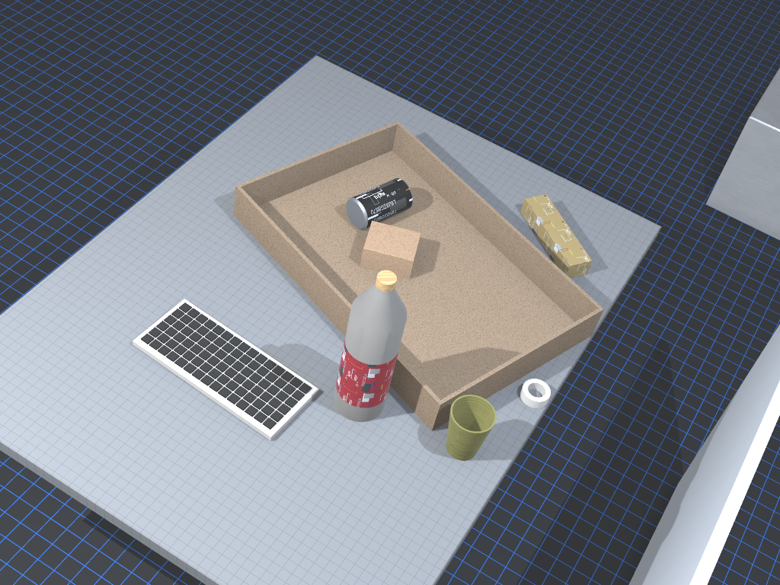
[request] In this picture, how far from the camera is the box at (390, 249)? A rough figure will do. Tell me briefly.
[reply] Estimated at 207 cm.
[request] In this picture, how far from the camera is the can at (379, 203)? A rough figure will do. Tell me briefly.
[reply] Estimated at 214 cm.
[request] In this picture, how far from the camera is the point at (261, 360)? A rough figure will do. Tell me briefly.
[reply] Estimated at 190 cm.
[request] In this picture, how far from the camera is the point at (224, 50)? A rough figure will do. Tell me briefly.
[reply] Estimated at 367 cm.
[request] In this picture, how far from the camera is the bottle at (370, 350)? A rough figure will do. Tell me briefly.
[reply] Estimated at 173 cm.
[request] In this picture, how far from the camera is the point at (557, 281)? A rough figure will do. Tell me briefly.
[reply] Estimated at 209 cm.
[request] Where along the depth axis is the point at (657, 551), counting from the camera? A rough figure will do. Tell me briefly.
[reply] Around 227 cm.
